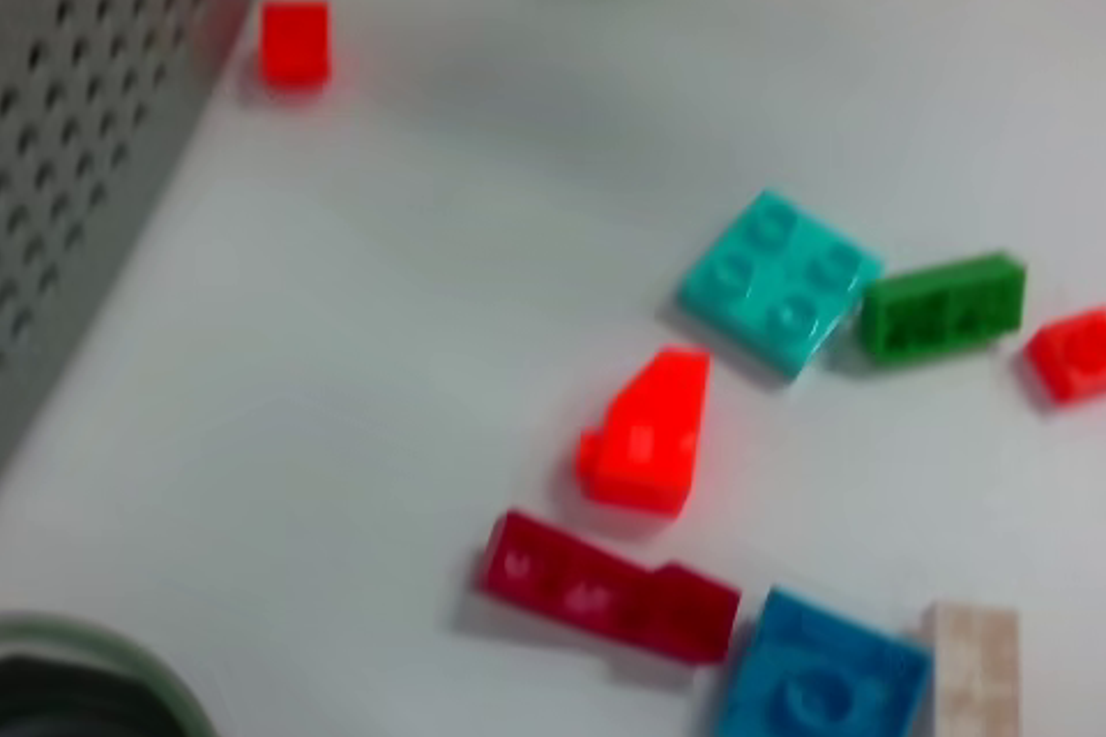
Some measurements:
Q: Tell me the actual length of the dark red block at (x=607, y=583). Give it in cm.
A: 4.9
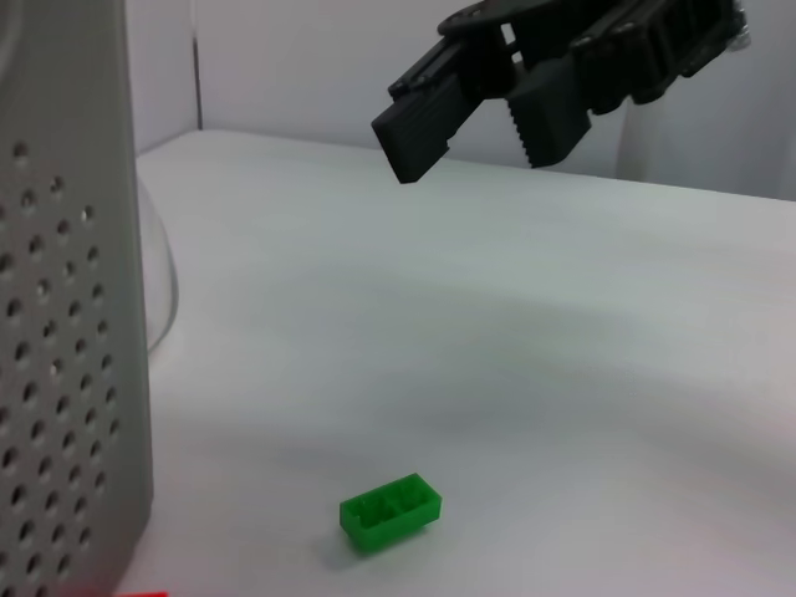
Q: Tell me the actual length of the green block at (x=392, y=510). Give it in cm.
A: 3.4
